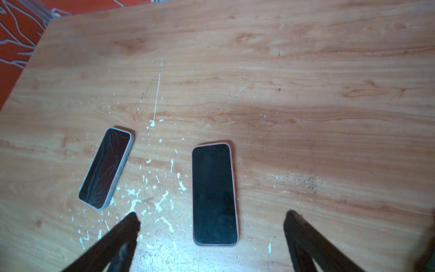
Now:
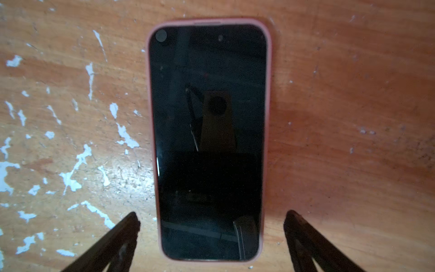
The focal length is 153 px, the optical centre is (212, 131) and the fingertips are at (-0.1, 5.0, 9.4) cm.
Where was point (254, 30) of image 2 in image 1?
[224, 145]
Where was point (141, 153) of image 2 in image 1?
[187, 193]
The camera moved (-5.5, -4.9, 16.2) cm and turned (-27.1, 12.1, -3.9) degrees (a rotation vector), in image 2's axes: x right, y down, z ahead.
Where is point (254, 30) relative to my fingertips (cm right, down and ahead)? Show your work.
Same point in image 1: (224, 145)
Lens distortion: small
Without the rotation = (224, 145) rotated by (27.1, -12.1, 3.9) degrees = (192, 69)
Disparity in x = 192 − 254 = -62 px
Pixels from centre = 192 − 212 = -20 px
Depth = (focal length × move right − pixels from centre × move ahead) ÷ disparity = (153 × (-5.5) − (-20) × 16.2) ÷ (-62) = (-841.5 − (-324)) ÷ (-62) = -517.5 ÷ (-62) = 8.3 cm
Right of the camera ≈ 2.3 cm
Down from the camera ≈ -5.2 cm
Offset = (right, down, depth) − fingertips = (2.3, -5.2, 8.3) − (-0.1, 5.0, 9.4) = (2.4, -10.2, -1.1) cm
Between the fingers? no
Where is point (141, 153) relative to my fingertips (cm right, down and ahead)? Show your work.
Same point in image 1: (187, 193)
Lens distortion: small, but non-square pixels can throw off triangulation
Depth by eye ≈ 11.0 cm
Right of the camera = (x − centre x) × depth ÷ focal length = (141 − 212) × 11.0 ÷ 153 = -5.1 cm
Down from the camera = (y − centre y) × depth ÷ focal length = (153 − 131) × 11.0 ÷ 153 = 1.6 cm
Offset = (right, down, depth) − fingertips = (-5.1, 1.6, 11.0) − (-0.1, 5.0, 9.4) = (-5.0, -3.4, 1.6) cm
Between the fingers? no
